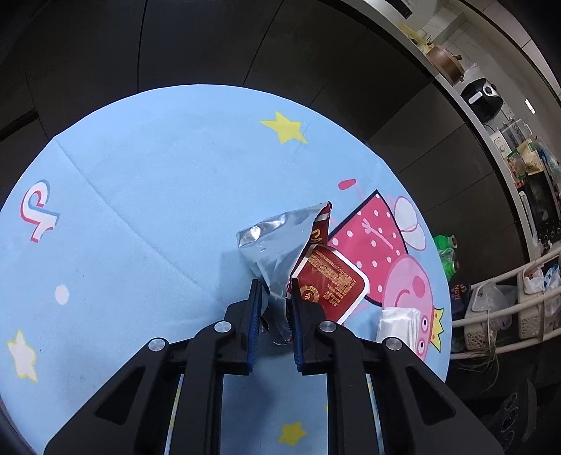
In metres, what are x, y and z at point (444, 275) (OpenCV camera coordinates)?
(0.255, 0.061, 0.246)

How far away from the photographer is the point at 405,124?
1.019m

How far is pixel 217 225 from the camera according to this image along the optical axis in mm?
145

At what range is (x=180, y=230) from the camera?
133 millimetres

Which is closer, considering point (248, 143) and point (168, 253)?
point (168, 253)

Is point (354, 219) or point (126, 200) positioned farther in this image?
point (354, 219)

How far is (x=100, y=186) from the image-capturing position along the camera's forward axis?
116 millimetres

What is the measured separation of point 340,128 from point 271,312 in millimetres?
247

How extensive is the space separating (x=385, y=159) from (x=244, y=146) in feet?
4.520

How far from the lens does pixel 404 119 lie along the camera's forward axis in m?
1.007

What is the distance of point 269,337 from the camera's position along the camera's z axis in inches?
5.16

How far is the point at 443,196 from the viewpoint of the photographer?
0.956 m

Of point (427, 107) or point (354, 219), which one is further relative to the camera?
point (427, 107)

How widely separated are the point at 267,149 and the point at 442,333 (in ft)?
1.034

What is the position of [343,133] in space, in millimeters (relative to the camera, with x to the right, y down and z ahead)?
(90, -135, 252)

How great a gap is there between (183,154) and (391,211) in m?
0.228

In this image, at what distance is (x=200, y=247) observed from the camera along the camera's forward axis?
0.442ft

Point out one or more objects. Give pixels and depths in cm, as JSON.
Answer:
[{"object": "blue cartoon tablecloth", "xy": [158, 210], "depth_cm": 13.1}]
